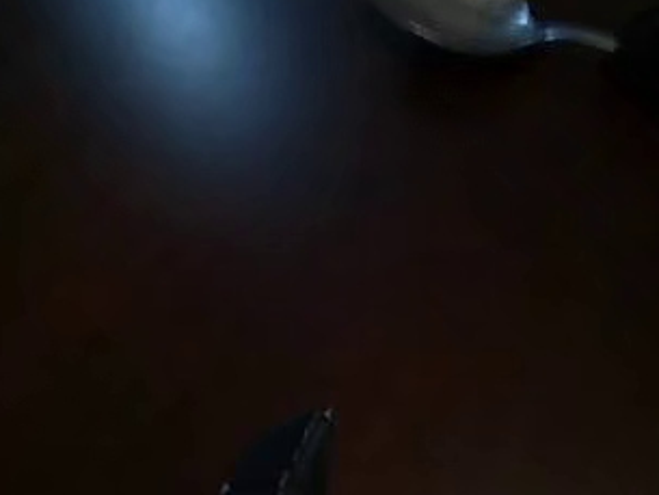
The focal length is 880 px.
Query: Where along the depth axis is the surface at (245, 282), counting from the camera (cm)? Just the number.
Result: 23.6
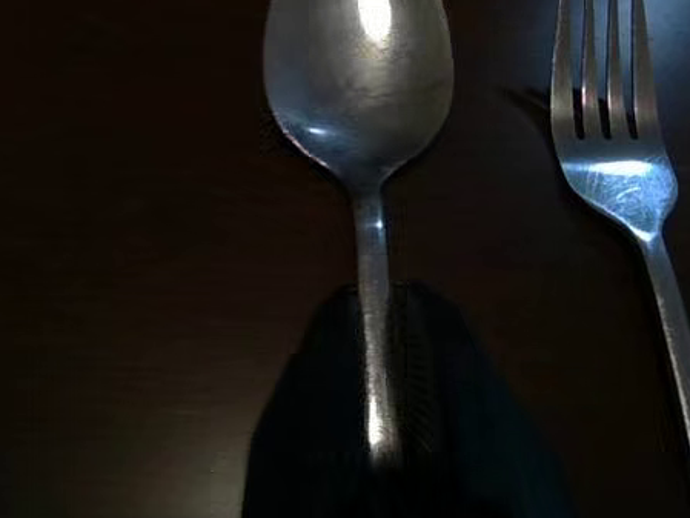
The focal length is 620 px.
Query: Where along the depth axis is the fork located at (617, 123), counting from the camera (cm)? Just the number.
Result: 12.6
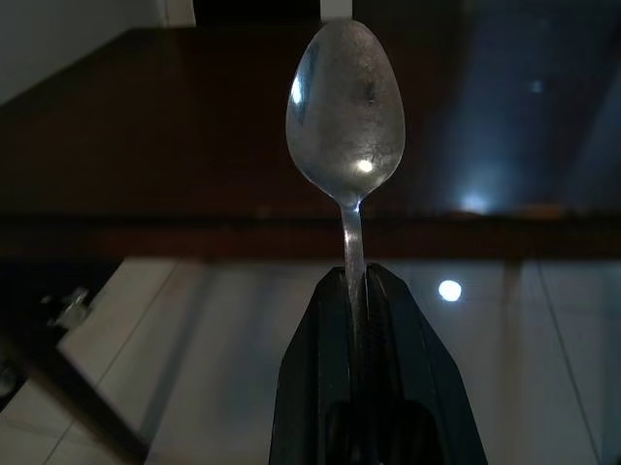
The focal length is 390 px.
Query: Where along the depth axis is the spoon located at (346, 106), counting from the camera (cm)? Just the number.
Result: 12.5
